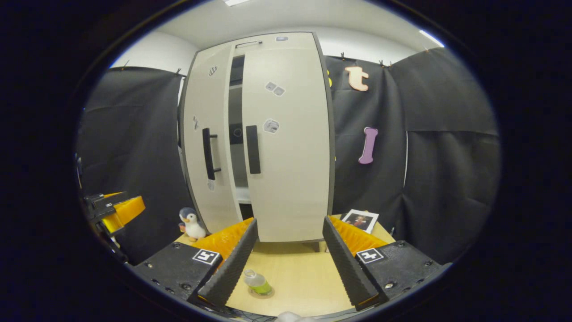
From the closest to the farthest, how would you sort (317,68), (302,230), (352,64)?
(317,68) < (302,230) < (352,64)

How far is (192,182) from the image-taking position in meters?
0.447

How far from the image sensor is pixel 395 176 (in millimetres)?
882

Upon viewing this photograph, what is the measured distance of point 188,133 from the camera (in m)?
0.400

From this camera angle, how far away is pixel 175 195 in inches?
36.20

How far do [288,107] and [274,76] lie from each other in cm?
12.2

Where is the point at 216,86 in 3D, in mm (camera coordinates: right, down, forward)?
(-207, -263, 325)

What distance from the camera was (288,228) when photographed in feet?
1.529

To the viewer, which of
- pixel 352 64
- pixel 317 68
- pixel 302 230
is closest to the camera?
pixel 317 68

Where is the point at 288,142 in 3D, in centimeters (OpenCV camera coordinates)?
(0.5, -7.0, 39.6)

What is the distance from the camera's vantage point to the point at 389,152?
0.867 m

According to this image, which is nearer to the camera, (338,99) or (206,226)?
(206,226)

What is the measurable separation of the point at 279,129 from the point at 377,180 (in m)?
0.946

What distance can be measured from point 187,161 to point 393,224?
161.2cm

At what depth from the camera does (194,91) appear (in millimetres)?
356

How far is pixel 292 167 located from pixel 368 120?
81.0 cm

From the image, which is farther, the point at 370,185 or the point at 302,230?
the point at 370,185

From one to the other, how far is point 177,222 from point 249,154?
46.51 inches

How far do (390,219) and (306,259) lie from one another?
969 mm

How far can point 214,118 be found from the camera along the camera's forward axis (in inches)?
13.68

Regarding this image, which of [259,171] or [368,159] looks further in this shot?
[368,159]

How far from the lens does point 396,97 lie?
0.731 metres

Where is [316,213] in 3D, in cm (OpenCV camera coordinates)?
(10.3, 19.0, 45.5)
